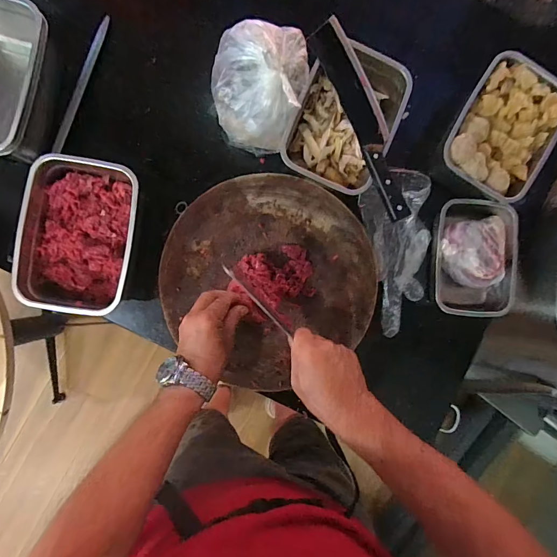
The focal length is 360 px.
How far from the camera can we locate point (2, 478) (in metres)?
1.183

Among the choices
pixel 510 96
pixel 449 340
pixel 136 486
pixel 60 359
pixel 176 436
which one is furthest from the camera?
pixel 60 359

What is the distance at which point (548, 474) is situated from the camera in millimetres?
1295

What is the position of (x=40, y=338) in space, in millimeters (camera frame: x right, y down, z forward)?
(-759, 192, 1156)

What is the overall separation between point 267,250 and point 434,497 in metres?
0.377

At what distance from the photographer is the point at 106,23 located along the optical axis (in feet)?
1.888

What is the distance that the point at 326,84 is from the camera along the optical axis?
0.557 meters

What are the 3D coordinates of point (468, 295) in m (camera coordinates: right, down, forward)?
(0.334, 0.030, 0.637)

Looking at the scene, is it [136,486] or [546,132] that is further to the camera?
[546,132]

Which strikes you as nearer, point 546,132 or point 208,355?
point 208,355

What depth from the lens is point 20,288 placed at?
0.505m

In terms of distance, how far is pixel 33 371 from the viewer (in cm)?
116.3

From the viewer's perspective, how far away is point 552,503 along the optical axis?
4.293 ft

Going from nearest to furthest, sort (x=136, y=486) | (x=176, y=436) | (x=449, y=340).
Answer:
(x=136, y=486) → (x=176, y=436) → (x=449, y=340)

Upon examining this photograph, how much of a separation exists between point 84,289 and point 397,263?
0.503m

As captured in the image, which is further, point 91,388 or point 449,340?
point 91,388

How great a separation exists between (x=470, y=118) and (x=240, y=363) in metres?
0.517

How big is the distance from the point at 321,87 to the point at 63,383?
1.182m

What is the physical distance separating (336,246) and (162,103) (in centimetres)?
36.5

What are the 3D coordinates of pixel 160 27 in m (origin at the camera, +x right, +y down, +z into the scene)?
(-0.187, -0.398, 0.578)

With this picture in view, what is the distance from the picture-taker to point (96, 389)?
1.208 m

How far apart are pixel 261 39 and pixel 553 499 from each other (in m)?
1.708

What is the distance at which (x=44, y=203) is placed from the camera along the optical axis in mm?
523
